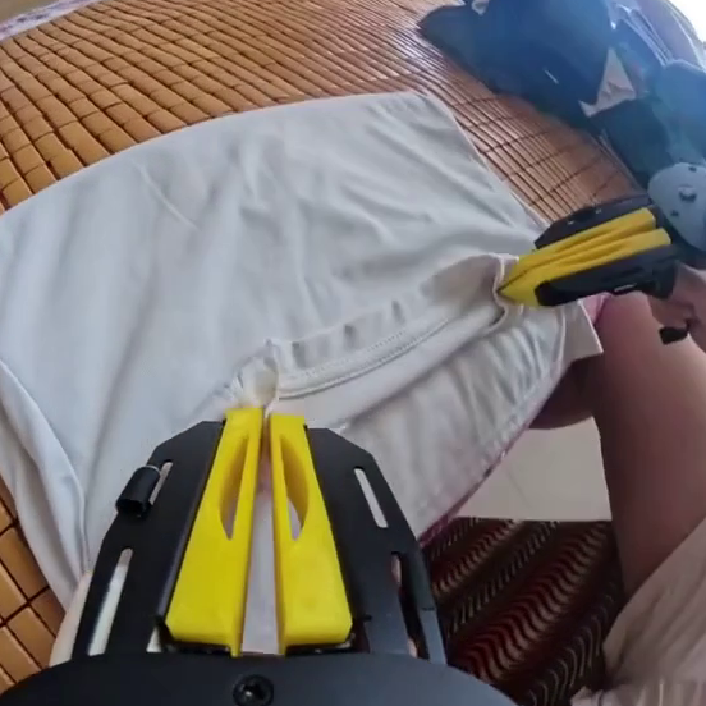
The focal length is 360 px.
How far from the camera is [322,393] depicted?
0.745ft

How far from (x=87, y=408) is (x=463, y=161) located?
439 millimetres

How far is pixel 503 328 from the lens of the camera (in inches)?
11.95

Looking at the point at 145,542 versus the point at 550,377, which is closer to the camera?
the point at 145,542

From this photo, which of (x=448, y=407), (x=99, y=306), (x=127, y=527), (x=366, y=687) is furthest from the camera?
(x=448, y=407)

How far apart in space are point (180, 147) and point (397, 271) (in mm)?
217

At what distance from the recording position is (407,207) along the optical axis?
318 mm

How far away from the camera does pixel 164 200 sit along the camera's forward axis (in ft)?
0.793

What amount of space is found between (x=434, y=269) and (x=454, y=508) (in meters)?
0.193

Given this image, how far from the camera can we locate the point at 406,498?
0.756 ft

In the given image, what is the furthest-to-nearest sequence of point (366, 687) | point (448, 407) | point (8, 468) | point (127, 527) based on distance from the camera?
point (448, 407), point (8, 468), point (127, 527), point (366, 687)

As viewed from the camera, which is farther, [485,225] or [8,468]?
[485,225]

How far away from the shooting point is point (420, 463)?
9.53 inches

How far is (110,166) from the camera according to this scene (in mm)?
241

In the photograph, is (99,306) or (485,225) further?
(485,225)

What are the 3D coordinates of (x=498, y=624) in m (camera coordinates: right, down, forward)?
(0.207, 0.331, 0.364)

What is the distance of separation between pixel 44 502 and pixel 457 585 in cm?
57.5

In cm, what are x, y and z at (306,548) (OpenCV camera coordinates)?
(-0.9, 4.2, 7.0)

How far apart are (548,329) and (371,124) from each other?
27.4 centimetres

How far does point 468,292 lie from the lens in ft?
0.973

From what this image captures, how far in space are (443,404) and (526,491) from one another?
920 millimetres

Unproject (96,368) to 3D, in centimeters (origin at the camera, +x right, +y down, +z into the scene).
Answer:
(-15.6, 0.6, 18.3)

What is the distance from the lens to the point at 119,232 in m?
0.219
